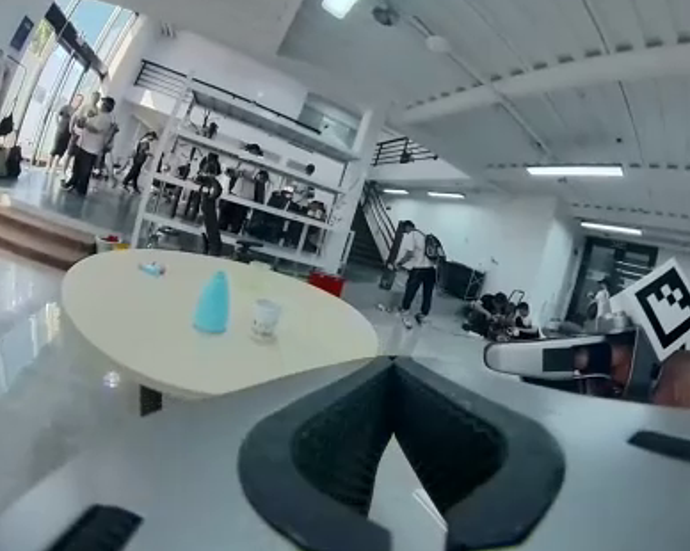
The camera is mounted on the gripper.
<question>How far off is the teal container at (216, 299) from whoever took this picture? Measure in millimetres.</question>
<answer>Maybe 622 mm.</answer>
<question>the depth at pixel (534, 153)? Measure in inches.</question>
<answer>117.1 in.</answer>
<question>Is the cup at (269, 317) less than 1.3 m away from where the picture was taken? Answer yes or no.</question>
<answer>yes</answer>
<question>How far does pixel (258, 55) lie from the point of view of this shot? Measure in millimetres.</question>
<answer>Looks like 2442 mm.</answer>
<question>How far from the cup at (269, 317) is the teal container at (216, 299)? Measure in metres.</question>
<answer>I get 0.134 m.</answer>
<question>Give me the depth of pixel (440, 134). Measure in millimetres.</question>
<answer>3570 mm.</answer>
